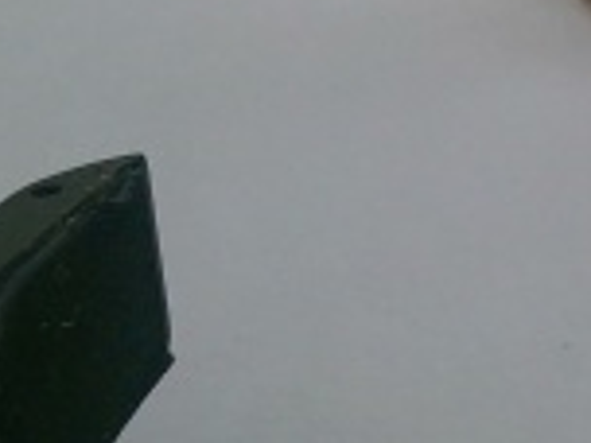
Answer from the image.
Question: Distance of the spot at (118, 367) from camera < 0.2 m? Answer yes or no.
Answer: Yes.

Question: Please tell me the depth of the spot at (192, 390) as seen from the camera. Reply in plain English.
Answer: The depth at the spot at (192, 390) is 0.186 m.

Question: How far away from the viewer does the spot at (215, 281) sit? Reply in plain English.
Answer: The spot at (215, 281) is at a depth of 0.212 m.

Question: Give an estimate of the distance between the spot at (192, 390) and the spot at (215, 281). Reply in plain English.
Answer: Straight-line distance, the spot at (192, 390) to the spot at (215, 281): 0.033 m.

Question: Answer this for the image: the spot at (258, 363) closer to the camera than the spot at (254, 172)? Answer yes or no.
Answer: Yes.

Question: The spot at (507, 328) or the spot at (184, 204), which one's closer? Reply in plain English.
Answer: Between the spot at (184, 204) and the spot at (507, 328), the one closer to the camera is the spot at (507, 328).

